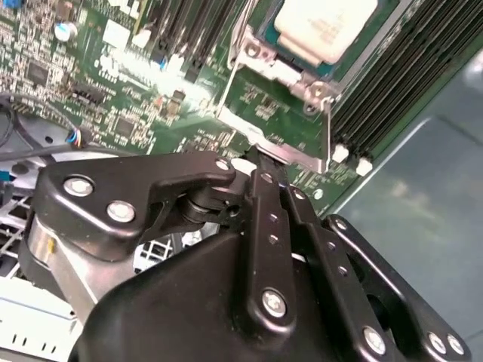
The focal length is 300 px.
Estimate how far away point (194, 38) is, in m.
0.17
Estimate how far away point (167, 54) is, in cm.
16.1
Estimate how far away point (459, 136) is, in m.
0.16
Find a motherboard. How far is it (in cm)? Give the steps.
Pixel: (143, 73)
Opposite edges: (16, 107), (421, 107)
Span in the image = 421 - 16 = 405 px
True span ≈ 26.0 cm
Distance from the camera = focal length · true span / span in the image = 300 · 26.0 / 405 = 19.3 cm
